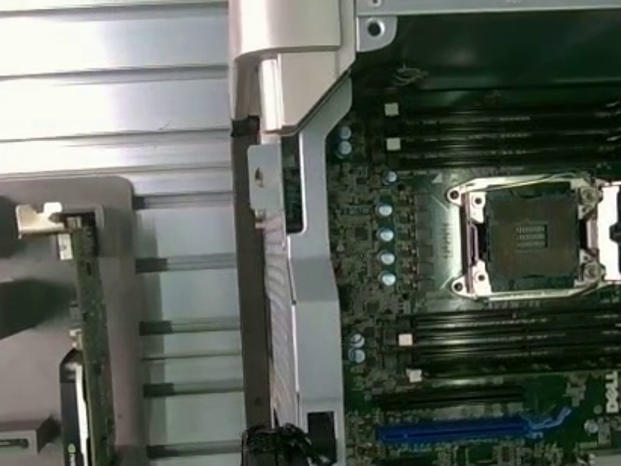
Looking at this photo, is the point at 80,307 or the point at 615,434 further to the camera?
the point at 615,434

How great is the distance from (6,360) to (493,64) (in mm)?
328

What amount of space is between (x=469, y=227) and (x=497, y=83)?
0.285 ft

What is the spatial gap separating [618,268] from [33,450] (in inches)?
14.29

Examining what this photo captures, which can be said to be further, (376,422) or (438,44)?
(376,422)

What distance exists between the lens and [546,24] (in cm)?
24.8

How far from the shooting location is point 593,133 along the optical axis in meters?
0.38

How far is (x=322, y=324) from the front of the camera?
211 millimetres

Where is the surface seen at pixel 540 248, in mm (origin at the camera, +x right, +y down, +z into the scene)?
(139, 10, 379)

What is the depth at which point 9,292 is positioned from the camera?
31.5cm

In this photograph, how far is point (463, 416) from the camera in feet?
1.22

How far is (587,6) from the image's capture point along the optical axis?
0.751ft

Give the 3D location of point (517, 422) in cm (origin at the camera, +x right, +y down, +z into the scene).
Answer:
(12.7, 11.7, 37.4)

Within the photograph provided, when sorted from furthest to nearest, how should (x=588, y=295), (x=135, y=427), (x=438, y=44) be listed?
(x=588, y=295), (x=135, y=427), (x=438, y=44)

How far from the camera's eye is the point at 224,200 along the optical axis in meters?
0.38

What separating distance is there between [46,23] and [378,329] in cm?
28.0

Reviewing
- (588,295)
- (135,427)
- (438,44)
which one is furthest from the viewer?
(588,295)

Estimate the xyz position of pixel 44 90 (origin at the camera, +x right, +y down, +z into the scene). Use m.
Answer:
(-0.166, -0.090, 0.362)

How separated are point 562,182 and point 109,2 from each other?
30.1 centimetres

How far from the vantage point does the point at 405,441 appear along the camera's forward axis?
36.4 centimetres

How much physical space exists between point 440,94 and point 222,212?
150mm

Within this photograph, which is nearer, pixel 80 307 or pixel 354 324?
pixel 80 307

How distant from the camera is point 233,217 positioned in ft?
1.23
